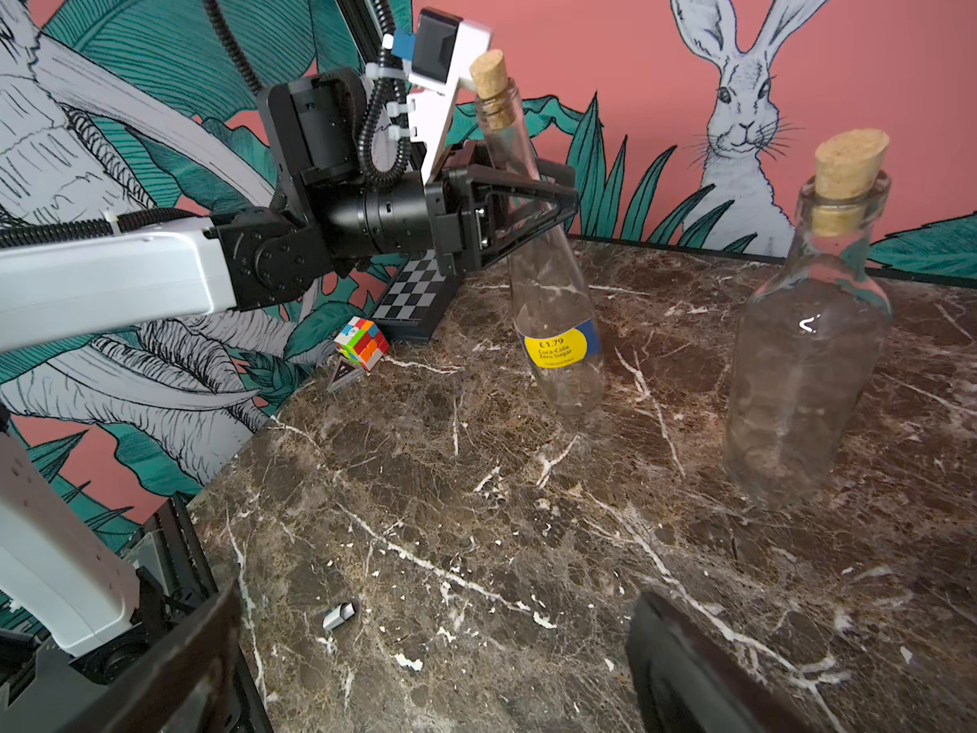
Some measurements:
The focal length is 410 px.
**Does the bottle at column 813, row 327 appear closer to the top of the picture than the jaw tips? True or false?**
true

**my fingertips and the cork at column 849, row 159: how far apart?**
approximately 23 cm

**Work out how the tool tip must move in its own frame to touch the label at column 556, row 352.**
right 11 cm, then down 6 cm, then forward 28 cm

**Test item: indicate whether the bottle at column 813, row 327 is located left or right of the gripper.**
right

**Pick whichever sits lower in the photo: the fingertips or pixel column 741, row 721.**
pixel column 741, row 721

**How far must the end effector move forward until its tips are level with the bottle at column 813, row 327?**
approximately 14 cm

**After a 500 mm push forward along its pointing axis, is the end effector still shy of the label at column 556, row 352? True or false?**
false

